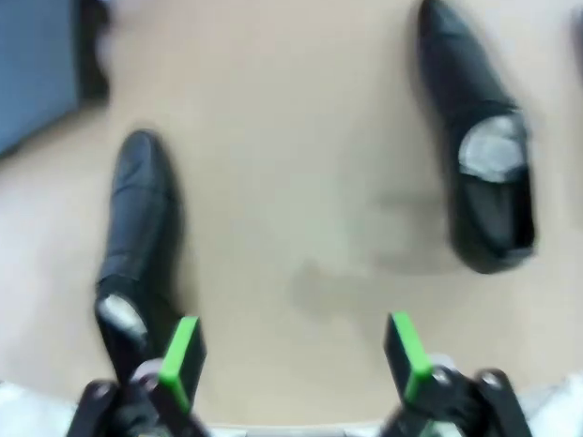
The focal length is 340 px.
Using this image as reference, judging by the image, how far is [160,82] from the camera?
0.361 m

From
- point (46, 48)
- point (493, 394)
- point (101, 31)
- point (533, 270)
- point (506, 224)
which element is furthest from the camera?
point (101, 31)

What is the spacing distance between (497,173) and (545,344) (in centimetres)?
20.3

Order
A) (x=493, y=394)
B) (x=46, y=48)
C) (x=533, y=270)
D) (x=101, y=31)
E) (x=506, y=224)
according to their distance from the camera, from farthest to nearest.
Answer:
(x=101, y=31), (x=46, y=48), (x=533, y=270), (x=506, y=224), (x=493, y=394)

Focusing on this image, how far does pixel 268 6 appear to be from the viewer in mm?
335

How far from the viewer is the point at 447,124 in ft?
0.756

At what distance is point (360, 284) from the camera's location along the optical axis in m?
0.317

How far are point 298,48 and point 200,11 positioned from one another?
0.140 m

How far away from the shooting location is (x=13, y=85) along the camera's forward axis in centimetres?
32.3

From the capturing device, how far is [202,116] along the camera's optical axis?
0.349m

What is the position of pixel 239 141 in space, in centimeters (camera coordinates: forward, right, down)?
(34.0, -5.3, -7.9)

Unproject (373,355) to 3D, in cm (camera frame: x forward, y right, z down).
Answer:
(31.3, 8.1, 13.6)

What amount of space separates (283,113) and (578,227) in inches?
13.27

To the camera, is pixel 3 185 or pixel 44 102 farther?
pixel 3 185

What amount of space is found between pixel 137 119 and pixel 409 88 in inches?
11.99

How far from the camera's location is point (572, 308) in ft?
0.886

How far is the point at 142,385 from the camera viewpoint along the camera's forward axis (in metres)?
0.088

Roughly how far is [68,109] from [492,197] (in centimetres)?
44.3

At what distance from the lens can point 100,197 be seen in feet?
1.233

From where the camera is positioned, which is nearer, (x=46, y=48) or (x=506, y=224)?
(x=506, y=224)

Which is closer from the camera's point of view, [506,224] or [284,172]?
[506,224]

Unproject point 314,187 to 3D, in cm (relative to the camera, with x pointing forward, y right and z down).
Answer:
(32.5, 2.2, -3.0)

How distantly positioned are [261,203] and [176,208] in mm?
88
